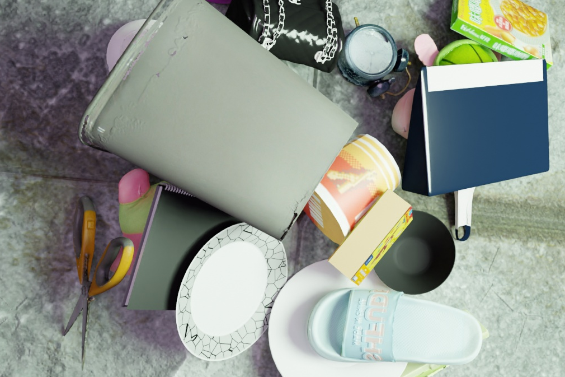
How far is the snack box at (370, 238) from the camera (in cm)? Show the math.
Opposite edges: (403, 199), (343, 274)
Actual size ≈ 13.5 cm
Size in the image = √((403 − 343)² + (274 − 199)²) = 96 px
Focal length ≈ 510 px
Distance = focal length × actual size / size in the image = 510 × 13.5 / 96 = 71.7 cm
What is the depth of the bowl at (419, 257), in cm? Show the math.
Opposite edges: (442, 222), (395, 290)
Actual size ≈ 12.5 cm
Size in the image = √((442 − 395)² + (290 − 222)²) = 83 px
Distance = focal length × actual size / size in the image = 510 × 12.5 / 83 = 76.8 cm
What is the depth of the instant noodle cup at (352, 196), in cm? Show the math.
Opposite edges: (387, 150), (315, 225)
Actual size ≈ 14.9 cm
Size in the image = √((387 − 315)² + (225 − 150)²) = 104 px
Distance = focal length × actual size / size in the image = 510 × 14.9 / 104 = 73.1 cm
